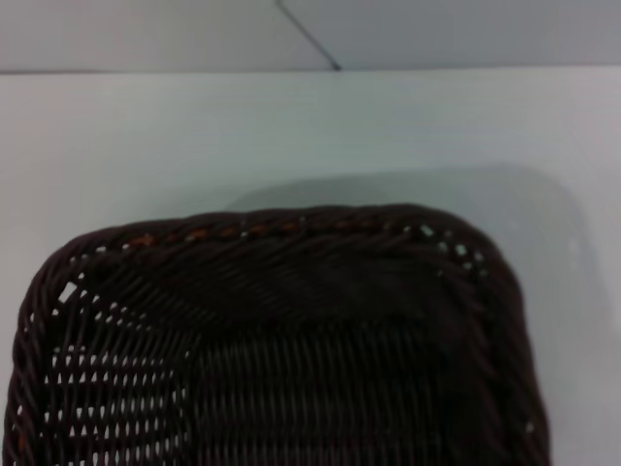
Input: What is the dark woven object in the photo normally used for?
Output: Holding or storing things
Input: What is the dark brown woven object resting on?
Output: It is resting on a white surface.
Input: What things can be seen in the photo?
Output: A dark brown woven basket and a plain white surface can be seen.
Input: the depth at the basket seen at x=281, y=341?
Output: Close to 34.0 cm.
